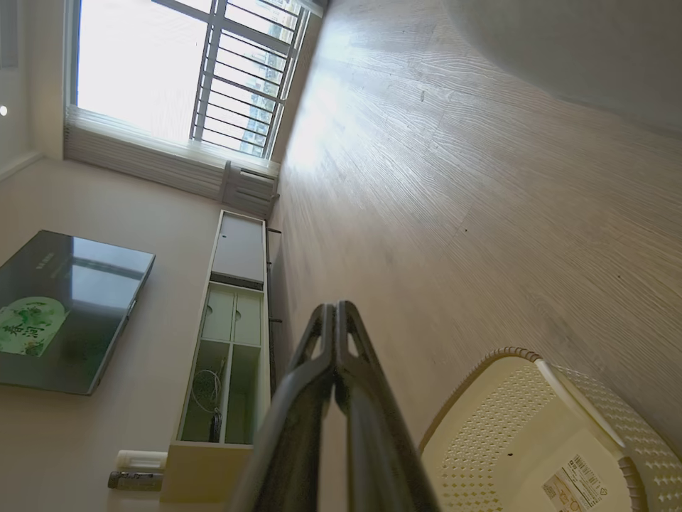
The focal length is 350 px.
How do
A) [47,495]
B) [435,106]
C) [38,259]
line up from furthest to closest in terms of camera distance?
[38,259]
[47,495]
[435,106]

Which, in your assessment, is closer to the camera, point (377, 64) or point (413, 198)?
point (413, 198)

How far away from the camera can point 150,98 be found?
3656 mm

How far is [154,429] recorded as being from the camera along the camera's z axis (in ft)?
5.19

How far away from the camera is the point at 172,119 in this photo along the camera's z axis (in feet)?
12.34

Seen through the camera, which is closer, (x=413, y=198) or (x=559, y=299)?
(x=559, y=299)

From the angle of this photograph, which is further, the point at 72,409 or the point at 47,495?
the point at 72,409

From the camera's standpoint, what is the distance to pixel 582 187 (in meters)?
0.53

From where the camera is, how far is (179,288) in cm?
242.7

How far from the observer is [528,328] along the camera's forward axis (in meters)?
0.58

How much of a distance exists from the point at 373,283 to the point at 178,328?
4.988 ft

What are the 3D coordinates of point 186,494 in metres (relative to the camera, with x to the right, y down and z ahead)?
(-0.577, 0.892, 1.282)

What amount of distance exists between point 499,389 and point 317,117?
7.770ft

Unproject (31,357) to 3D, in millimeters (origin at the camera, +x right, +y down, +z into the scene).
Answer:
(-1449, 475, 1575)

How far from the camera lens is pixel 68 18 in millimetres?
3100

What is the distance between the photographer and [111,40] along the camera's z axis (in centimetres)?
340.0

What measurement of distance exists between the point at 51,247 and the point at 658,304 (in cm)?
288.8

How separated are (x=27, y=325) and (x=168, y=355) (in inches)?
27.42

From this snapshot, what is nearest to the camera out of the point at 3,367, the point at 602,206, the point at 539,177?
the point at 602,206

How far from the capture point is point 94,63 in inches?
136.46

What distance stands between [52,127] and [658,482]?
4593 millimetres

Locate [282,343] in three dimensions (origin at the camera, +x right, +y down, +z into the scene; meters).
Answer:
(-0.353, 0.527, 2.113)

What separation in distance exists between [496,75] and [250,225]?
85.04 inches
